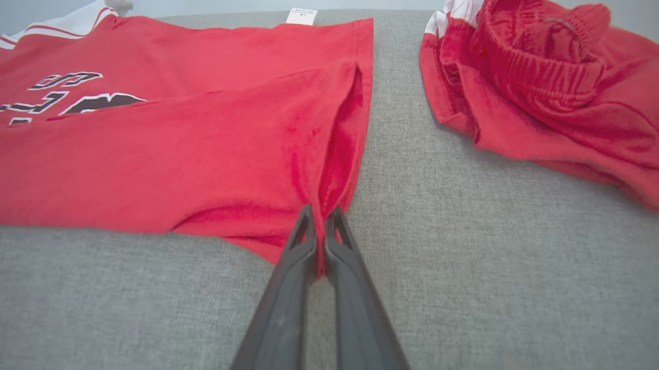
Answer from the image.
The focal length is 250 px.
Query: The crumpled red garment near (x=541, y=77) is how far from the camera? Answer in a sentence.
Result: In this image, the depth of the crumpled red garment near (x=541, y=77) is roughly 11.9 cm.
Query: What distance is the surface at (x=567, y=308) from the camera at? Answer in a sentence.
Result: The distance from the camera to the surface at (x=567, y=308) is 10.2 cm.
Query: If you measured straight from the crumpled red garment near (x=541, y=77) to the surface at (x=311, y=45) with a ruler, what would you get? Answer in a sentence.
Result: From the crumpled red garment near (x=541, y=77) to the surface at (x=311, y=45) it is 15.3 cm.
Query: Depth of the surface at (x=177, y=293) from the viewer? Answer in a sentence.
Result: The surface at (x=177, y=293) lies at roughly 11.2 cm from the camera.
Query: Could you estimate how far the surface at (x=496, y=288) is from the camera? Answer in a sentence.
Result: The z-distance from the camera to the surface at (x=496, y=288) is 10.7 cm.
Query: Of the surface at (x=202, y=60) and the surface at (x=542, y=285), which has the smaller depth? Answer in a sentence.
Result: In the comparison between the surface at (x=202, y=60) and the surface at (x=542, y=285), the closer to the camera is the surface at (x=542, y=285).
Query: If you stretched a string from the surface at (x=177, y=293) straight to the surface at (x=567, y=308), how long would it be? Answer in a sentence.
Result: The distance from the surface at (x=177, y=293) to the surface at (x=567, y=308) is 16.9 cm.
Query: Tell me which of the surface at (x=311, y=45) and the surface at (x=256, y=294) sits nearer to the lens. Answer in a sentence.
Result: Of the two, the surface at (x=311, y=45) and the surface at (x=256, y=294), the one nearest the camera is the surface at (x=256, y=294).
